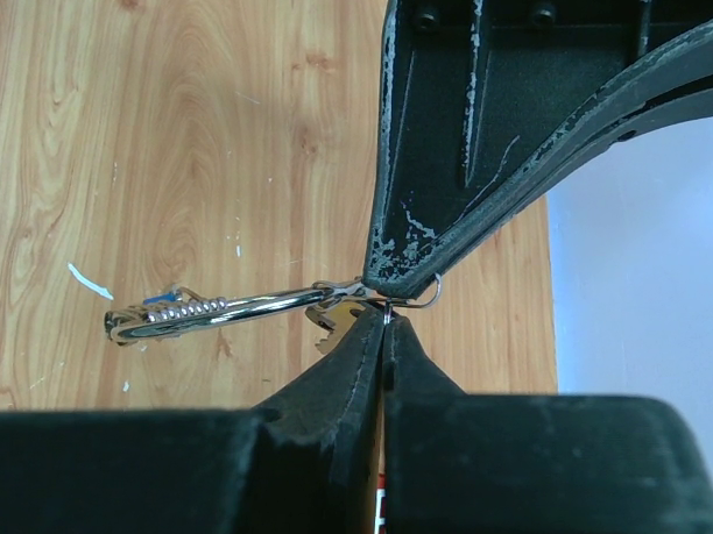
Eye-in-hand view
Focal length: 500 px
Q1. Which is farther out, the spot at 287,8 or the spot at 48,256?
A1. The spot at 287,8

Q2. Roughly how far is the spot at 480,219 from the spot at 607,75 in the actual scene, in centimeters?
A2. 4.6 centimetres

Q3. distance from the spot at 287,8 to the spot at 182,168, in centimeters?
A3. 19.9 centimetres

